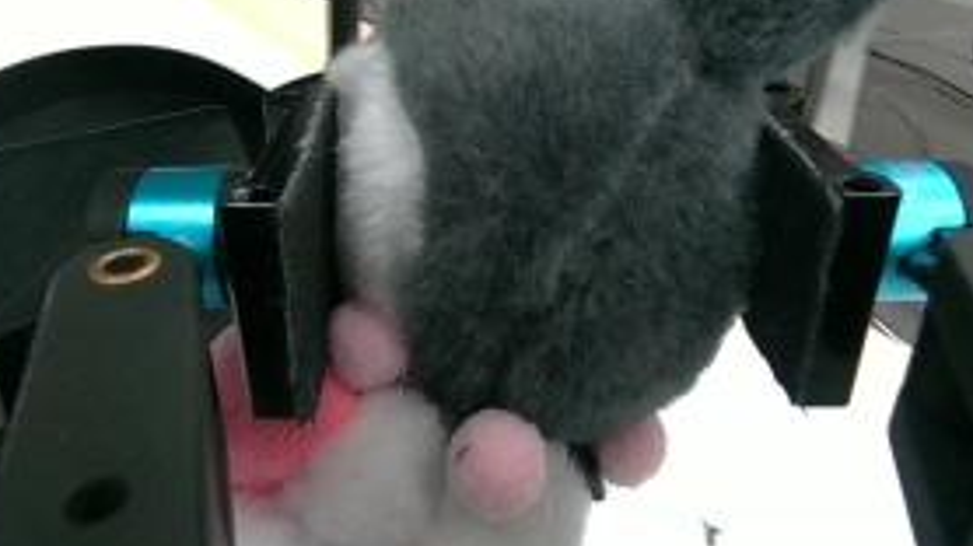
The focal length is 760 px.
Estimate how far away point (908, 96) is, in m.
1.63
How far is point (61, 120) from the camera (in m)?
0.35
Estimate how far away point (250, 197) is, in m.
0.08
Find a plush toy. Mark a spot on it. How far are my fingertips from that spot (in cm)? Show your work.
Where the fingertips would meet: pixel (524, 215), depth ≈ 11.2 cm
Plush toy: pixel (551, 103), depth ≈ 8.4 cm
Ahead = object depth − fingertip depth = 8.4 − 11.2 = -2.8 cm
Right of the fingertips ≈ 0.1 cm
Down from the fingertips ≈ -1.4 cm
Total distance = √(ahead² + right² + down²) = √((-2.8)² + 0.1² + (-1.4)²) = 3.1 cm
